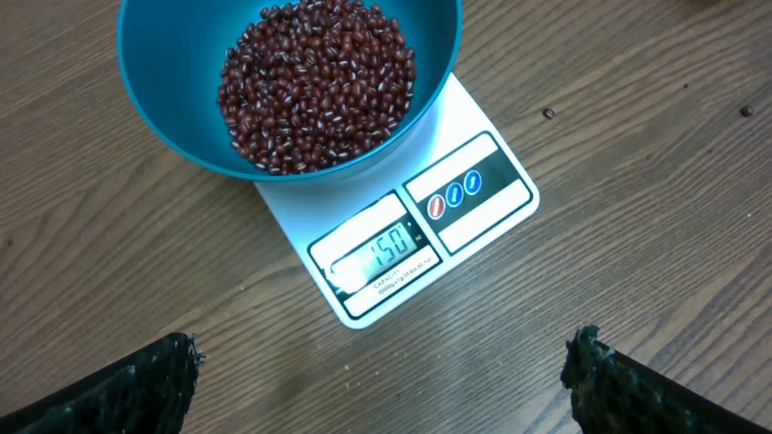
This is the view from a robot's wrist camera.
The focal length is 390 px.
What distance lies between the bowl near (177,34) and the tips of the gripper (centimetres)? A rough figure will do. Don't use digits. Answer: twenty-two centimetres
How far from the tips of my gripper is the scale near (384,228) (centimetres)? A rough figure will do. Don't use digits. Answer: sixteen centimetres
